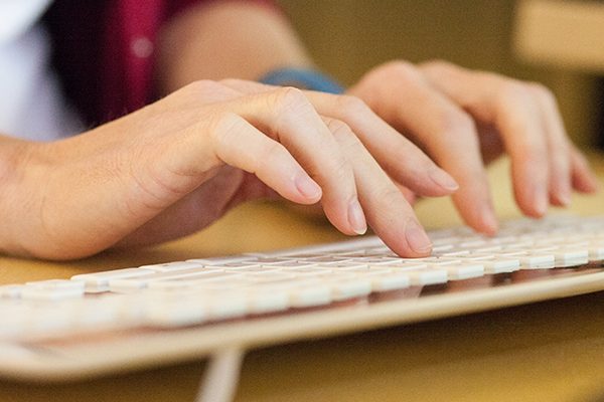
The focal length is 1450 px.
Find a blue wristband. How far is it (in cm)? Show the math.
Position in the image: (302, 79)
Edges: (260, 78), (343, 87)
Span in pixels = sqrt((343 - 260)^2 + (87 - 78)^2) = 83 px
Real span: about 4.7 cm
Depth = focal length * real span / span in pixels = 1450 * 4.7 / 83 = 82.1 cm
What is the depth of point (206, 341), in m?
0.44
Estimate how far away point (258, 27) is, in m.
0.91
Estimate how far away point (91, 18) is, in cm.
88.9
